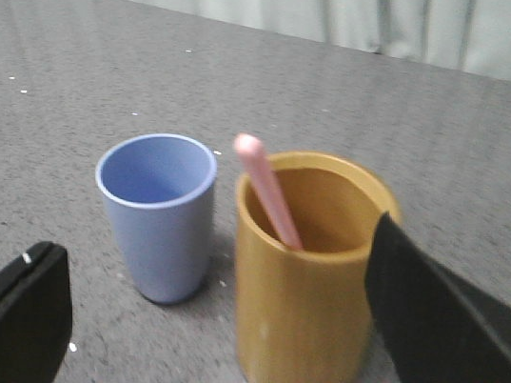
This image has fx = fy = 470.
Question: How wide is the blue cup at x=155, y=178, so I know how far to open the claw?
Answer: 2.7 in

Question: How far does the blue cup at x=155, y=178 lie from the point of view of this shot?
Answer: 13.7 in

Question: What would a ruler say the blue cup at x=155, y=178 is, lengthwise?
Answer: 4.7 in

